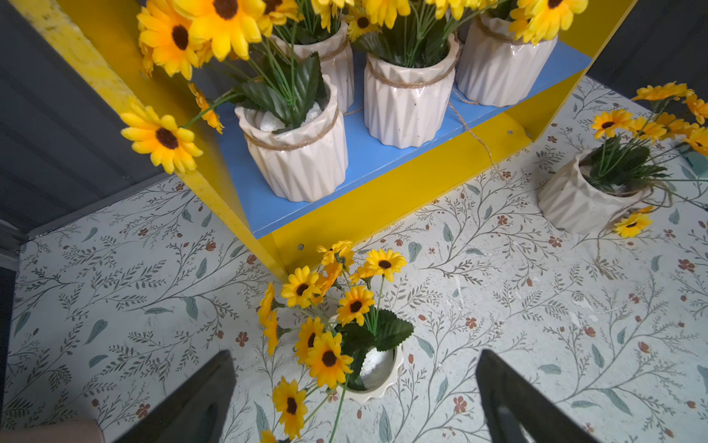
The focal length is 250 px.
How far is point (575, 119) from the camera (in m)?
0.48
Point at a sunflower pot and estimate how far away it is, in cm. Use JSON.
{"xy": [406, 94], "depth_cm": 22.6}
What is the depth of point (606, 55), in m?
0.56
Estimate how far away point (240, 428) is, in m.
0.28
